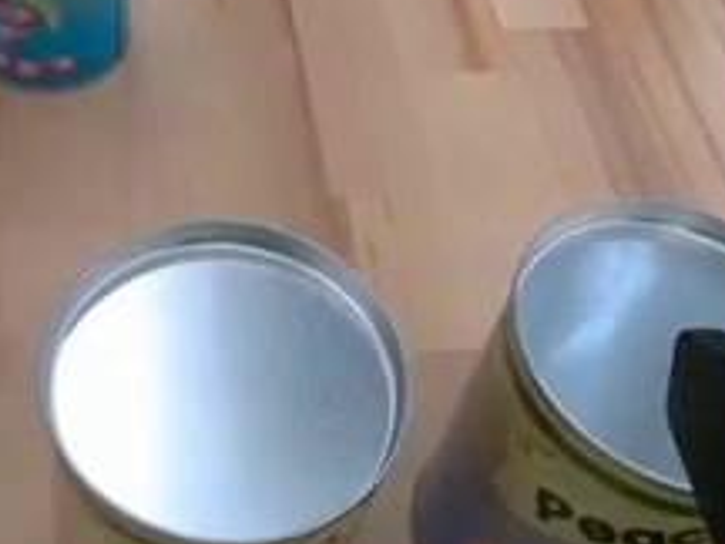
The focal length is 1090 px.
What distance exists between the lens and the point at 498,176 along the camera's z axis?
1.422 ft

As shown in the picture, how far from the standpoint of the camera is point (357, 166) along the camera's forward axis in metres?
0.42

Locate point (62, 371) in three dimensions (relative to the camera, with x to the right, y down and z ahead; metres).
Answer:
(-0.055, 0.018, 0.197)

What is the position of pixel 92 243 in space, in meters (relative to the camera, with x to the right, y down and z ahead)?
(-0.097, -0.010, 0.381)

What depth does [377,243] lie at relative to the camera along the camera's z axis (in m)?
0.40

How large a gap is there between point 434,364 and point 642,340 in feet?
0.52

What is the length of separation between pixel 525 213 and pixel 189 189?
128 millimetres

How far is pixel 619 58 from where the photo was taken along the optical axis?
19.12 inches

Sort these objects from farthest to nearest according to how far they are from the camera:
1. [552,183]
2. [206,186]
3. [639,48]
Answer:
1. [639,48]
2. [552,183]
3. [206,186]

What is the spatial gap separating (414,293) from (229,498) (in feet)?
0.69

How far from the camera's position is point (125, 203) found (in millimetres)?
394

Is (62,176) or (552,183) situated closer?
(62,176)

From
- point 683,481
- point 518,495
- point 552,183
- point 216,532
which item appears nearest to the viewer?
point 216,532

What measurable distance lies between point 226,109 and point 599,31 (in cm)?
17.7

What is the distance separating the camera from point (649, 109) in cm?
47.0

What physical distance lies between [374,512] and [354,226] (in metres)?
0.14

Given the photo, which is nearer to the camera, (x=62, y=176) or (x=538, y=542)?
(x=538, y=542)

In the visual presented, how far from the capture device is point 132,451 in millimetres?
191

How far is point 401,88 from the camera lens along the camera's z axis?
17.85 inches

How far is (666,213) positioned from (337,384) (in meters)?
0.09

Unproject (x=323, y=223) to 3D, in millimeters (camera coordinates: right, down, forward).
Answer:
(-15, -18, 405)

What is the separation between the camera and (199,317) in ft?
0.69
